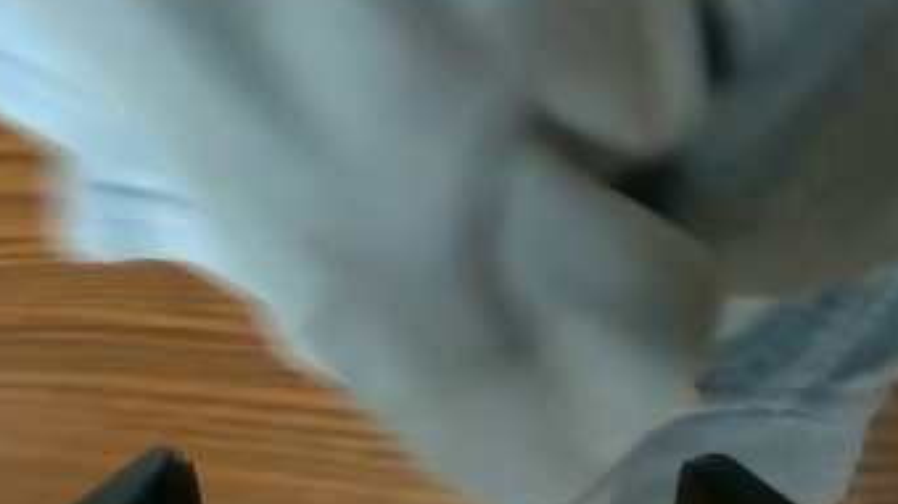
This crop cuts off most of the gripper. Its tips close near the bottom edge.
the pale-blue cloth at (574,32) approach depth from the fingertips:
2.3 inches
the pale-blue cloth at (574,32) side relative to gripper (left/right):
right
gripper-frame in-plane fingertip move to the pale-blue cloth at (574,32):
right by 0.8 inches, up by 1.5 inches
